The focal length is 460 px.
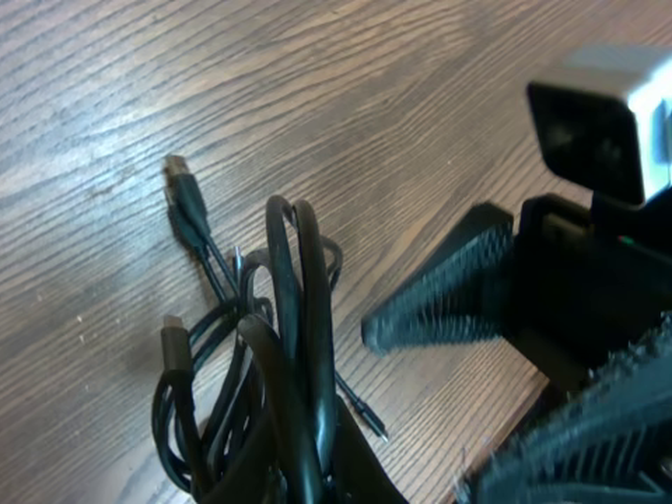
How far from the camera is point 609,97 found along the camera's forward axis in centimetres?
12.6

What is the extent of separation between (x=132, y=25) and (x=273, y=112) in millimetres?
97

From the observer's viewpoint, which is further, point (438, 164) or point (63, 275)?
point (438, 164)

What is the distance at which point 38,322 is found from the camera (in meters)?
0.23

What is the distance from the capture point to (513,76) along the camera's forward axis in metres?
0.41

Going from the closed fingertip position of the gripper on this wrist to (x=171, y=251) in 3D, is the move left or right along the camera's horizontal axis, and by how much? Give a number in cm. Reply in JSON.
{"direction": "left", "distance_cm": 9.3}

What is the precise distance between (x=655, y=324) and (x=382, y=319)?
0.09 m

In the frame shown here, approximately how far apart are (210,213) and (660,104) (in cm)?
22.7

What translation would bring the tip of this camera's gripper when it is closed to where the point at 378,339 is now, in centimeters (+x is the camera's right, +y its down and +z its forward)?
(2.2, 0.1, 8.8)

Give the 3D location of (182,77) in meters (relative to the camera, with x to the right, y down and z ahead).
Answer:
(-0.094, -0.106, 0.273)

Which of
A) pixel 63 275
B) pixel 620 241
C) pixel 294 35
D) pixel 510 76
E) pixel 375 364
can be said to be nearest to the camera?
pixel 620 241

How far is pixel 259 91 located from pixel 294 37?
0.161 feet

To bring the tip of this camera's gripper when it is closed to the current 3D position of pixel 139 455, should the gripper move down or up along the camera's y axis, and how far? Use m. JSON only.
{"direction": "down", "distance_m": 0.084}

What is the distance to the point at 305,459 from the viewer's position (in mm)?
67

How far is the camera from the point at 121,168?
255 millimetres

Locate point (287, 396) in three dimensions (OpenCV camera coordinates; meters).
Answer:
(-0.008, 0.024, 0.075)

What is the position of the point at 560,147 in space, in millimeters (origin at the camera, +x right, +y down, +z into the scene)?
(74, -34, 153)

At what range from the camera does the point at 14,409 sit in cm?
22.8

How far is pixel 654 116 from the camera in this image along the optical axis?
12.2 cm

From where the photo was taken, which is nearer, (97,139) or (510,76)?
(97,139)

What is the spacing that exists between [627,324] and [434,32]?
29.2 centimetres

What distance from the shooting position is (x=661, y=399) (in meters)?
0.12

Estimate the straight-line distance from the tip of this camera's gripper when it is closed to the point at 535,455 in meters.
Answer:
0.07

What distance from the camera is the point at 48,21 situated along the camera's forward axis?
0.24 m

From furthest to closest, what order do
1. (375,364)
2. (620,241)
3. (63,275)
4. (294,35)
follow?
1. (375,364)
2. (294,35)
3. (63,275)
4. (620,241)

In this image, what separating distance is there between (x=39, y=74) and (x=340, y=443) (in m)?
0.26

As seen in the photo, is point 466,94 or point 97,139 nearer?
point 97,139
